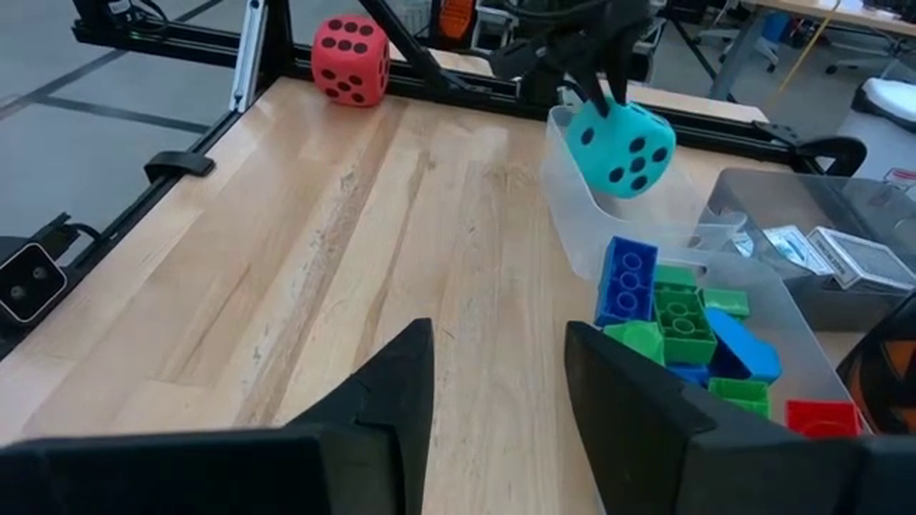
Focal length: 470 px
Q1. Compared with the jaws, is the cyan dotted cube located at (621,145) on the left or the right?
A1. right

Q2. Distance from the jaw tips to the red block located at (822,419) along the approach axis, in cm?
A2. 10.8

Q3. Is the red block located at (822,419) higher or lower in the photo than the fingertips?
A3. lower

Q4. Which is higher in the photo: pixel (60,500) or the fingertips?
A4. the fingertips

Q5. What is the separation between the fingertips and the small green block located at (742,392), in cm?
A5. 23.6

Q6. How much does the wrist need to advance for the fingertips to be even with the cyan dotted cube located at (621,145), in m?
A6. 0.344

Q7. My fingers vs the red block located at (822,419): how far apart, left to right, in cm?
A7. 18.6 to the right

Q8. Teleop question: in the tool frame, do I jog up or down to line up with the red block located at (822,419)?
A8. down

